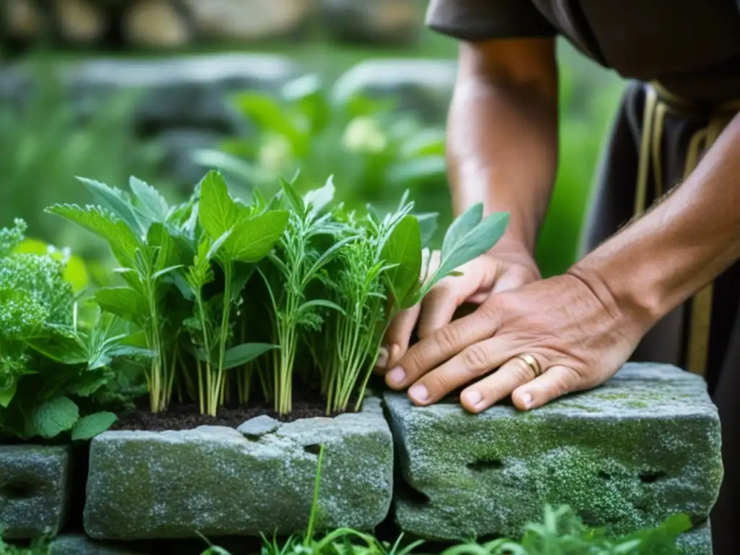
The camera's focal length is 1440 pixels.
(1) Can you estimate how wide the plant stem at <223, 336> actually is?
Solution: about 0.006 m
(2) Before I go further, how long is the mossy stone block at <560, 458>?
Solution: about 0.222 m
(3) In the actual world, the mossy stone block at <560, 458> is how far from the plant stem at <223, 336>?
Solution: about 0.253 m
